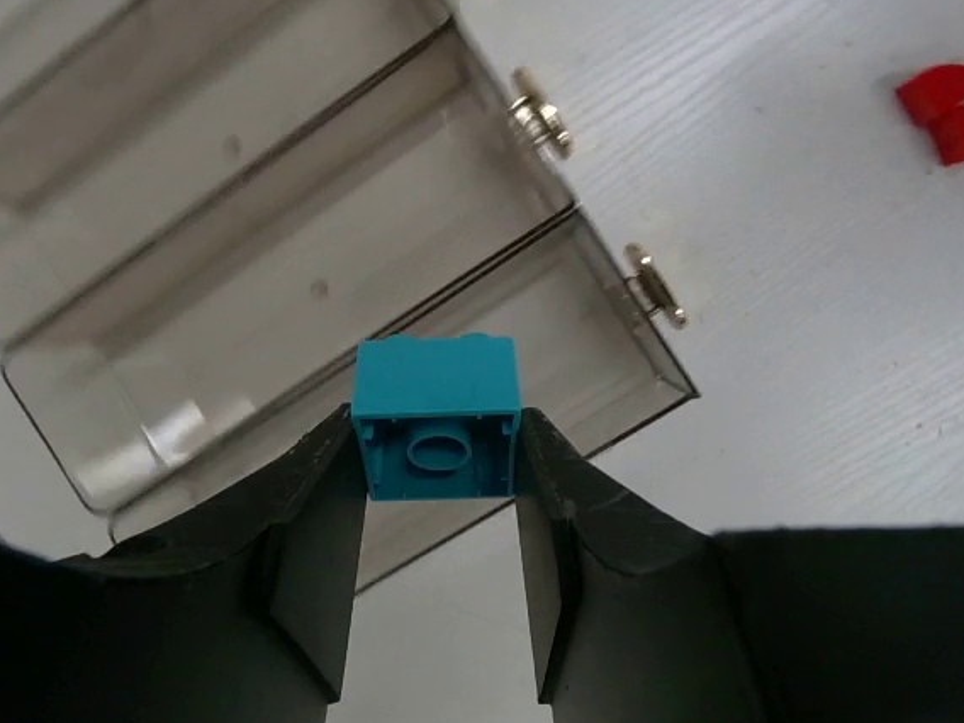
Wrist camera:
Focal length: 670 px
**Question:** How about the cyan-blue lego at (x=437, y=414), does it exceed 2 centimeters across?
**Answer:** Yes.

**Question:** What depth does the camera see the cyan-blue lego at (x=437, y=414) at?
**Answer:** 12.2 centimeters.

